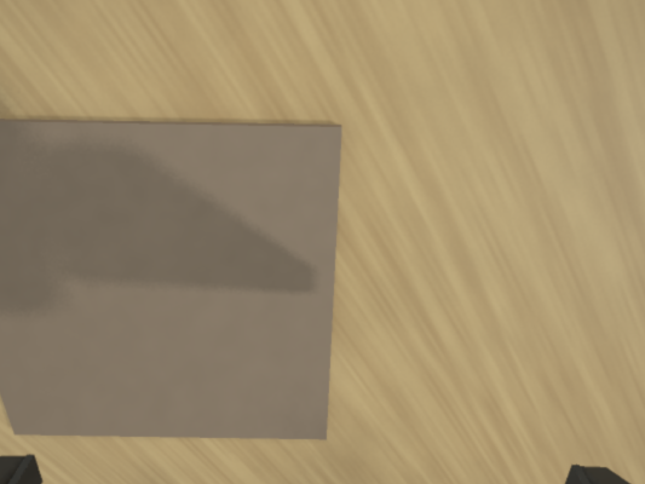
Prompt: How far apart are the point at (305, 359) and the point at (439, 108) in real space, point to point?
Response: 7 centimeters

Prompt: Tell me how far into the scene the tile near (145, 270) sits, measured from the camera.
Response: 12 centimeters

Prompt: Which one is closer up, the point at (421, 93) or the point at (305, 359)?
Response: the point at (421, 93)

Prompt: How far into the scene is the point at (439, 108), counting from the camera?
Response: 11 centimeters

